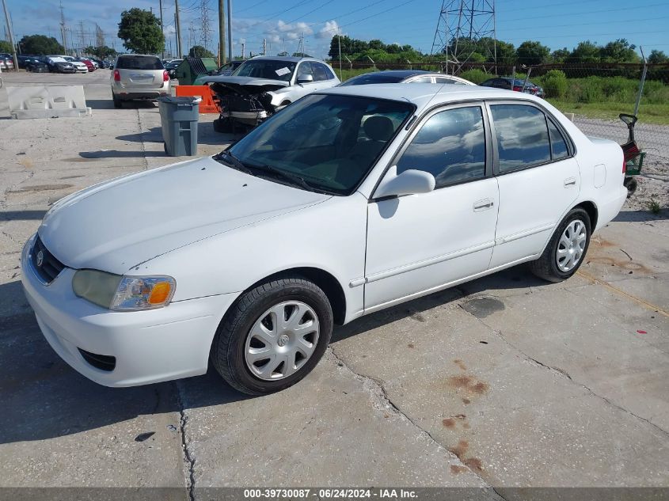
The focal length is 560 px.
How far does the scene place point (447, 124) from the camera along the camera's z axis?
379 centimetres

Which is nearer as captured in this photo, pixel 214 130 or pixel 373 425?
pixel 373 425

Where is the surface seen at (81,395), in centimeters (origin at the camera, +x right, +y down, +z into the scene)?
(-142, 81, 311)

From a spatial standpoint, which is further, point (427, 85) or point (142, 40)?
point (142, 40)

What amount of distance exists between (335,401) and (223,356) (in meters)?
0.71

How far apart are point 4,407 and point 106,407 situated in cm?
53

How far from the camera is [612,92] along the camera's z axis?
28094 millimetres

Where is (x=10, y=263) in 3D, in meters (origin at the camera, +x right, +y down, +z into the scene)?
(-2.80, 0.12, 4.80)

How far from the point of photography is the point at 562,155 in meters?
4.51

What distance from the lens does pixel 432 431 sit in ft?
9.64

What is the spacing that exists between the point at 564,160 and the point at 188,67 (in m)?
20.3

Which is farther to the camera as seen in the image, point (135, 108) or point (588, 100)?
point (588, 100)

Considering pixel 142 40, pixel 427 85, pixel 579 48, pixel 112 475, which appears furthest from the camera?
pixel 142 40

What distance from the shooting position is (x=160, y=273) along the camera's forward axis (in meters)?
2.64

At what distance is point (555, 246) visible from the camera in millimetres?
4656

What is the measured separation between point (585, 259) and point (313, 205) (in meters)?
3.61

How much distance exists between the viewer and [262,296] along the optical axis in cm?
288

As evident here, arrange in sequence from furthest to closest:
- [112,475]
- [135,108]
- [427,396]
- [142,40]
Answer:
[142,40]
[135,108]
[427,396]
[112,475]

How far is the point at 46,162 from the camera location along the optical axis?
908 centimetres

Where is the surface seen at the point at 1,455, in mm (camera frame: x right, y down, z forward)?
(-1575, 969, 2625)

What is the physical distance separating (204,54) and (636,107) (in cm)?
6272

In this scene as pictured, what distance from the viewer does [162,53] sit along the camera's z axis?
71.5 meters

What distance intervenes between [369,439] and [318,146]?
1.96m
